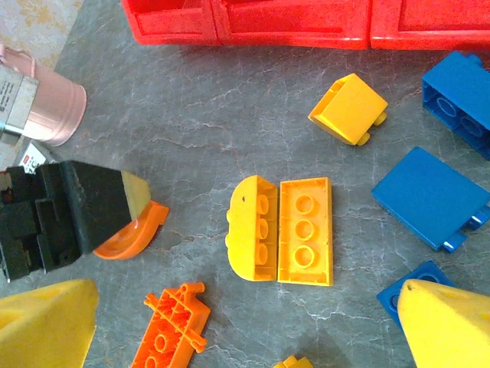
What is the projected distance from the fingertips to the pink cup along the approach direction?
About 30.0 centimetres, forward only.
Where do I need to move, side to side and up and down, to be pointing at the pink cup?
About 23.0 centimetres to the left and 0.3 centimetres up.
